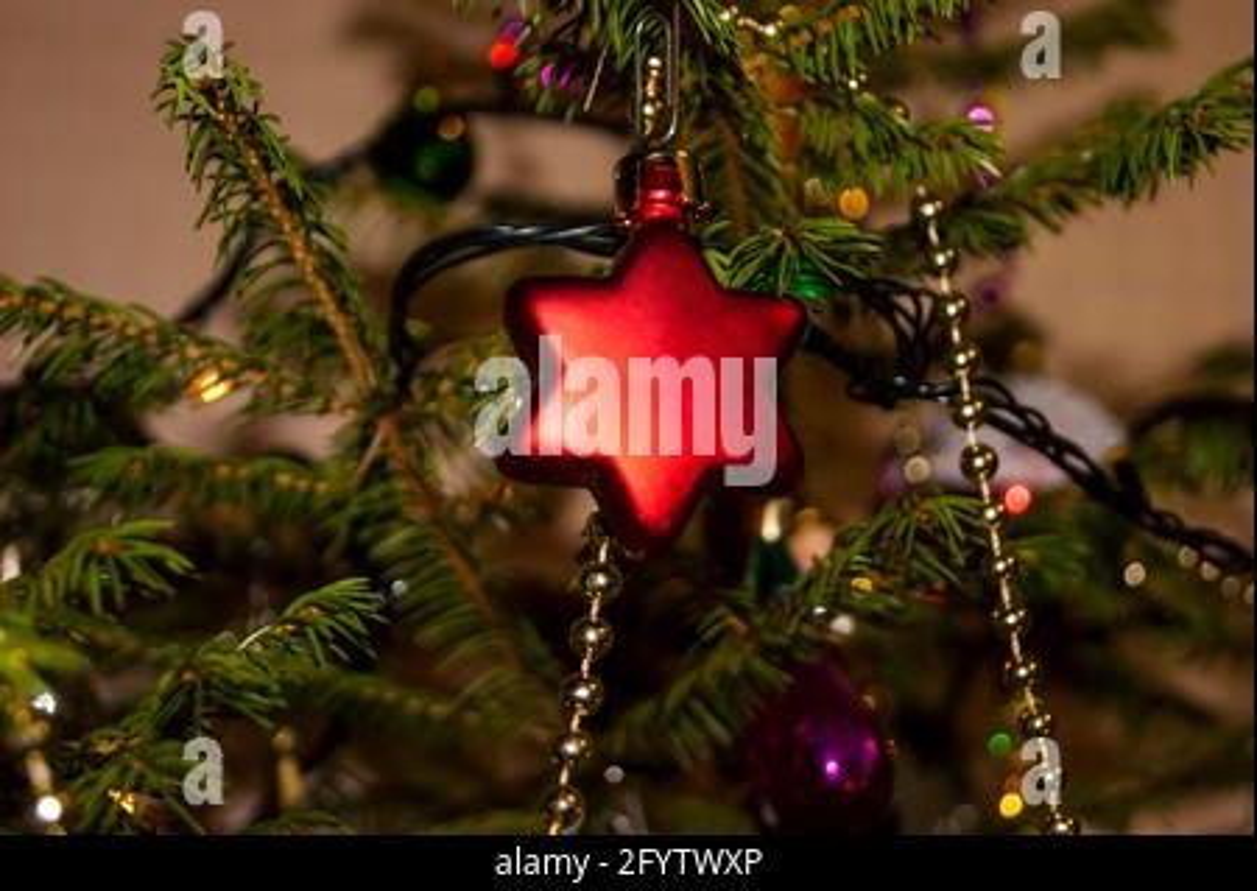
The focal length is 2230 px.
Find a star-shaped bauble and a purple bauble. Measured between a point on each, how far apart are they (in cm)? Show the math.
Star-shaped bauble: at (652, 386), depth ~ 47.4 cm
Purple bauble: at (819, 758), depth ~ 57.7 cm
Gap across the image ~ 10.4 cm
Depth gap = 57.7 - 47.4 = 10.3 cm
Distance = sqrt(gap across the image**2 + depth gap**2) = sqrt(10.4**2 + 10.3**2) = 14.6 cm
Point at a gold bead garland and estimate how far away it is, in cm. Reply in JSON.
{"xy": [993, 512], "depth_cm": 52.3}
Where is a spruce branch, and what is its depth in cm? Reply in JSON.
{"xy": [305, 255], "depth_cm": 54.9}
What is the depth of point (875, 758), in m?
0.58
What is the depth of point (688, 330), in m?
0.48
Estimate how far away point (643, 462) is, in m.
0.47
